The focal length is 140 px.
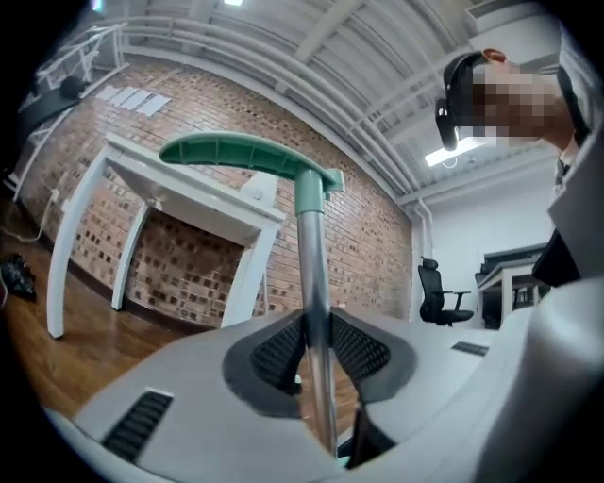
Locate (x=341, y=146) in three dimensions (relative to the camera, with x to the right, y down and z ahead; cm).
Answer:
(44.6, -125.8, 175.5)

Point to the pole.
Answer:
(314, 310)

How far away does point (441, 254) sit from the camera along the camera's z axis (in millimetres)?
1933

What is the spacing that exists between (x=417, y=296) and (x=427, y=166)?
2.401 m

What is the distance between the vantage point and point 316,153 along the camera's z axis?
4.825 feet

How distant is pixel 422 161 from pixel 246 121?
2.745m

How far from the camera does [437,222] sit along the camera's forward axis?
2146mm

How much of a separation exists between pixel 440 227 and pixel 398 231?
34.59 inches

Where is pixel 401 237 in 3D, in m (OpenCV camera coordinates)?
(1.658, 0.002, 2.291)

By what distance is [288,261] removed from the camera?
42.98 inches

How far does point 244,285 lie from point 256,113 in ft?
5.324

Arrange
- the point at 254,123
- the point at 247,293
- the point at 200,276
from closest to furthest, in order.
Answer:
1. the point at 247,293
2. the point at 200,276
3. the point at 254,123

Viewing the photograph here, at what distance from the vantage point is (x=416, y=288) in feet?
7.282

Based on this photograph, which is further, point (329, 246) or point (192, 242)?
point (329, 246)

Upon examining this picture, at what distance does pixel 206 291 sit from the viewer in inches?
29.40

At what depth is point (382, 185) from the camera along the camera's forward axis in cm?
221.1

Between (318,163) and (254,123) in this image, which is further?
(318,163)

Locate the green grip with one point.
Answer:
(244, 154)

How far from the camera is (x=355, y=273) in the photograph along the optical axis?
1.466 meters
